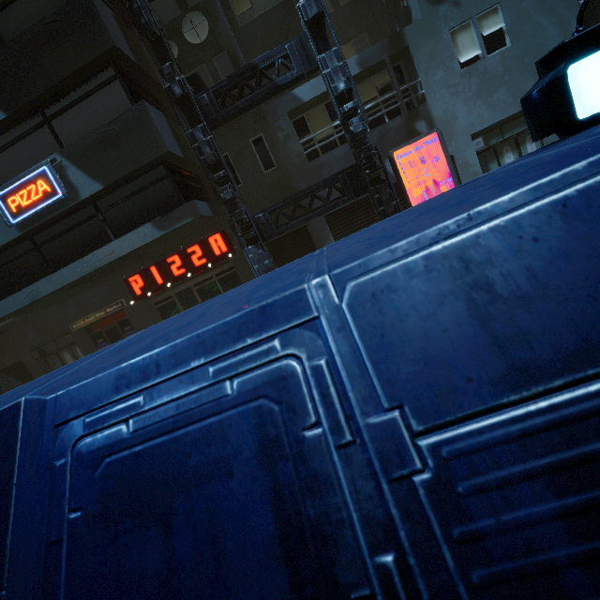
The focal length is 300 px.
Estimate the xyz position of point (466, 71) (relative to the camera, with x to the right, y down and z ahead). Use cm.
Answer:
(574, -788, 1035)

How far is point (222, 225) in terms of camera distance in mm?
12180

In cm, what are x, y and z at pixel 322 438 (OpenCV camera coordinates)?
(5, 28, 61)

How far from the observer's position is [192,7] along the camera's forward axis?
415 inches

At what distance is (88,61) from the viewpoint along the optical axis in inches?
333

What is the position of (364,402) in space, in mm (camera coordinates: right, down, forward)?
(131, 209, 612)

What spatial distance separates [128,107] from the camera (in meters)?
8.98

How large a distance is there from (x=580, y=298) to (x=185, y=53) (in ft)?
47.3

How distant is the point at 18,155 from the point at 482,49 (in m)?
15.6

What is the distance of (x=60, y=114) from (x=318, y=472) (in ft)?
41.9

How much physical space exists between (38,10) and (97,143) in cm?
390

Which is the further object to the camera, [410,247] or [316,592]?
[410,247]

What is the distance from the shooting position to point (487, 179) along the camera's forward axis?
1284mm

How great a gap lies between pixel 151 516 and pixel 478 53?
48.1ft

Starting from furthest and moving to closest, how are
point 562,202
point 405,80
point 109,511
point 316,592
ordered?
point 405,80, point 109,511, point 562,202, point 316,592

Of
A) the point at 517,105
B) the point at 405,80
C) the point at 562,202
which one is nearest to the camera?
the point at 562,202

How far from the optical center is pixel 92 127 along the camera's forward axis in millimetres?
9188

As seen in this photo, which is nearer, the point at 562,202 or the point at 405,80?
the point at 562,202

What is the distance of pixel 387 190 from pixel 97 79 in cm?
930

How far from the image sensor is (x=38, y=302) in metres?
10.9

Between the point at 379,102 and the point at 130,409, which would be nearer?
the point at 130,409

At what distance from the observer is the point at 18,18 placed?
8.66m

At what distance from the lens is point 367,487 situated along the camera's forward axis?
21.9 inches
